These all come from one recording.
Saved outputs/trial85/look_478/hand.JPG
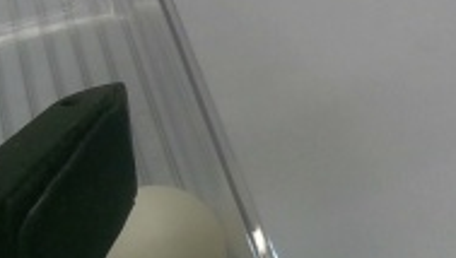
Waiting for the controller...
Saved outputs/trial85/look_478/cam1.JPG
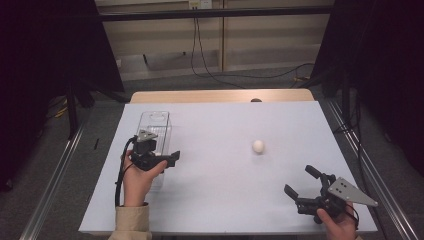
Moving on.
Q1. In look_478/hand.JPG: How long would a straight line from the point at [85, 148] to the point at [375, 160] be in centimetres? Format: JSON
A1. {"answer_cm": 13.7}

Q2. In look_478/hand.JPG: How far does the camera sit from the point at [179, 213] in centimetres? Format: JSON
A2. {"answer_cm": 14.6}

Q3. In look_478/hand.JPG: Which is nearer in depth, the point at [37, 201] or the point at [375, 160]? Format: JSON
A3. {"answer": "point at [37, 201]"}

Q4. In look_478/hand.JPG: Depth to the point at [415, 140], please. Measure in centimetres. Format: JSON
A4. {"answer_cm": 19.5}

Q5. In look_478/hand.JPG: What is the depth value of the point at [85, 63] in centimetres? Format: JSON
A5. {"answer_cm": 21.2}

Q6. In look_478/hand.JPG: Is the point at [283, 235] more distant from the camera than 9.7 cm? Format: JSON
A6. {"answer": true}

